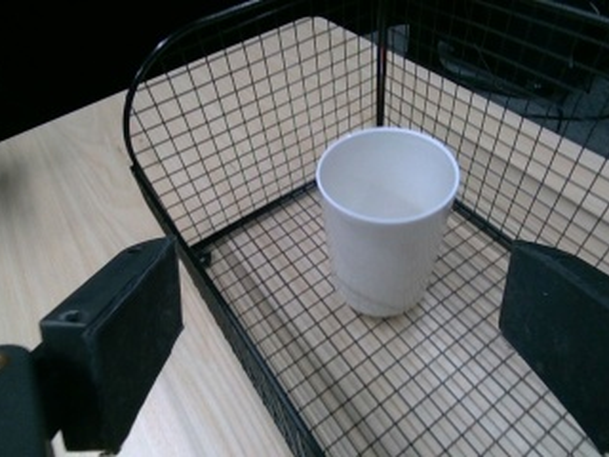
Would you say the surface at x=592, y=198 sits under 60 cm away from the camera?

Yes

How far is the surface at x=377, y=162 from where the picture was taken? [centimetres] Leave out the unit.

25.8

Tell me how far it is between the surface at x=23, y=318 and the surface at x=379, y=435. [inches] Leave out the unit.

10.7

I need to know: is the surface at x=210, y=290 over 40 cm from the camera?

No

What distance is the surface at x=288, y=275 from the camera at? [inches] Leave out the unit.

12.3

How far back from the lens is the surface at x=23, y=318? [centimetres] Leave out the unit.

31.1

